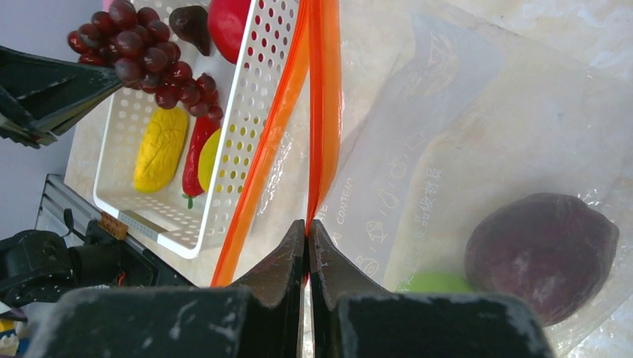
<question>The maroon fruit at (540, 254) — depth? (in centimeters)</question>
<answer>20 centimeters.</answer>
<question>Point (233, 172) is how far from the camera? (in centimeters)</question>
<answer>32 centimeters.</answer>
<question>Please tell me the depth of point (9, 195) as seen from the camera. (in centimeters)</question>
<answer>62 centimeters.</answer>
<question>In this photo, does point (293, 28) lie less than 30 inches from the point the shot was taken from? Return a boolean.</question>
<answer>True</answer>
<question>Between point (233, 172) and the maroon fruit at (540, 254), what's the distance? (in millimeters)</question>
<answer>261 millimeters.</answer>
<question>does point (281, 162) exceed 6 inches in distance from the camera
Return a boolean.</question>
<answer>True</answer>
